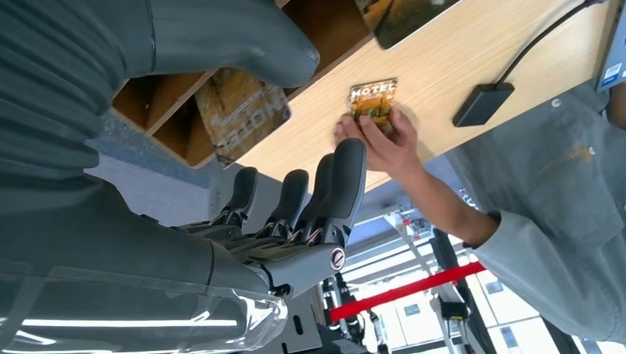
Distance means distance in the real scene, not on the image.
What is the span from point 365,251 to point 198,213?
1845 mm

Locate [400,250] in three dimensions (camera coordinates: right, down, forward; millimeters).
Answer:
(913, 716, 3280)

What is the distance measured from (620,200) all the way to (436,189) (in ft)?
0.925

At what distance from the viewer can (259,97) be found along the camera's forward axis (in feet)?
0.517

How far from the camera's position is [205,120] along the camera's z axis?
18.2 centimetres

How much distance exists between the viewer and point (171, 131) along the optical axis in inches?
7.83

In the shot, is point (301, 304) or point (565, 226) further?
point (301, 304)

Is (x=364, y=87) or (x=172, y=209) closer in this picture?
(x=364, y=87)

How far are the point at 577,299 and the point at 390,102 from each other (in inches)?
16.05

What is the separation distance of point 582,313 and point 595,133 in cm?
29.8

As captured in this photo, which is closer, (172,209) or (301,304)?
(301,304)

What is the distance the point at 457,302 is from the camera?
229.7cm

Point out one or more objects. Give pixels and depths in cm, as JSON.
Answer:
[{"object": "card", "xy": [244, 110], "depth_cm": 16.4}]

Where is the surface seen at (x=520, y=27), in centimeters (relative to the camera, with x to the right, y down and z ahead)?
(22.0, -16.2, 33.2)

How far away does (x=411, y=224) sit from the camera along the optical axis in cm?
280.4

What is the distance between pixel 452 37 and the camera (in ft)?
1.068

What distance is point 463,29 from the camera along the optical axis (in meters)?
0.319

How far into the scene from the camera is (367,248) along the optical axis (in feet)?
10.341
